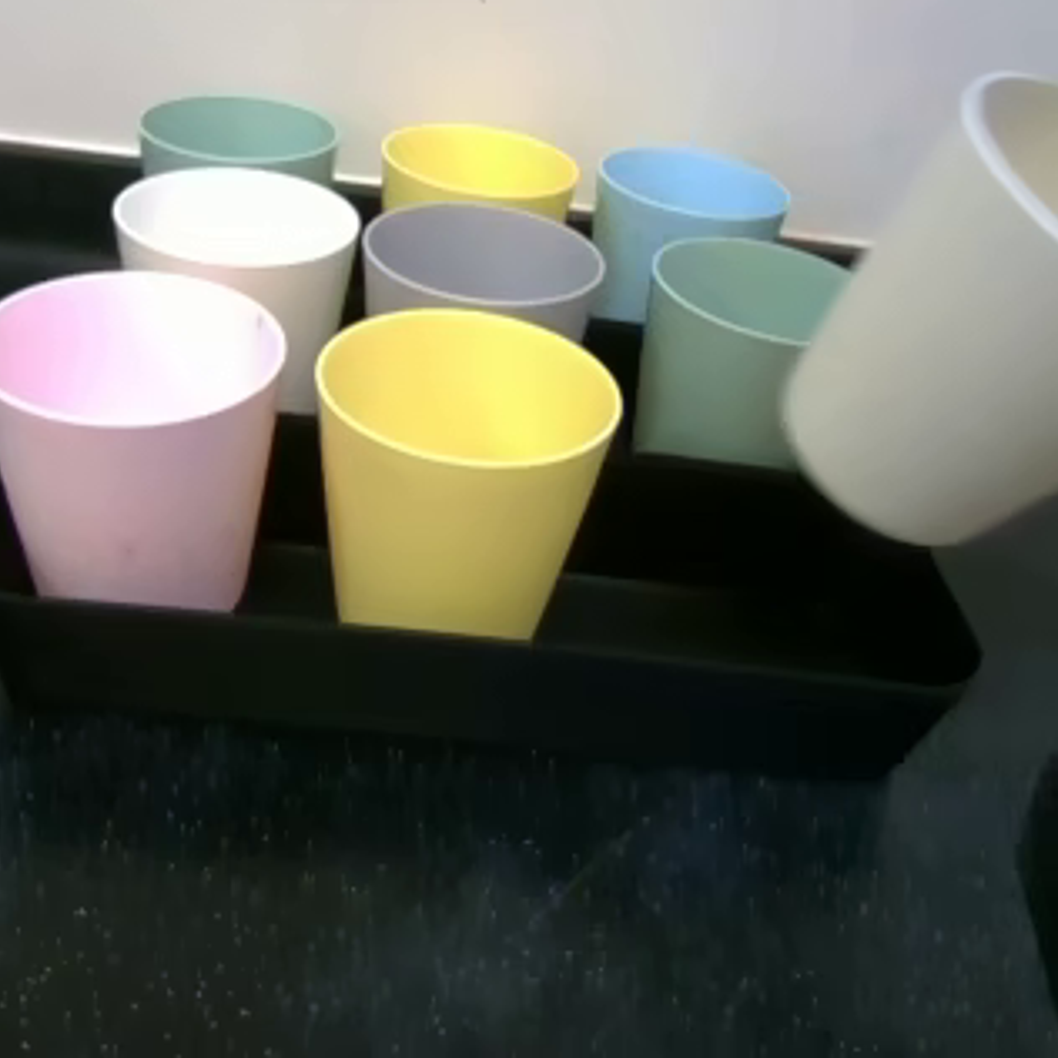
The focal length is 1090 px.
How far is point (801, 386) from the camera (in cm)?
24.7
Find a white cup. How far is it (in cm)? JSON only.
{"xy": [1006, 359], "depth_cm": 19.6}
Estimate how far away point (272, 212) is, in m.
0.367
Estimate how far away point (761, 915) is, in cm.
25.6
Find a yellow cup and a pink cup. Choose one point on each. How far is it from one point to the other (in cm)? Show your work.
Yellow cup: pixel (470, 406), depth ≈ 30.2 cm
Pink cup: pixel (122, 356), depth ≈ 29.8 cm
Difference across the image ≈ 9.7 cm
Depth difference = 30.2 - 29.8 = 0.4 cm
Total distance = sqrt(difference across the image^2 + depth difference^2) = sqrt(9.7^2 + 0.4^2) = 9.7 cm
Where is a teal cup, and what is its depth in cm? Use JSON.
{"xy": [711, 416], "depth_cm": 33.9}
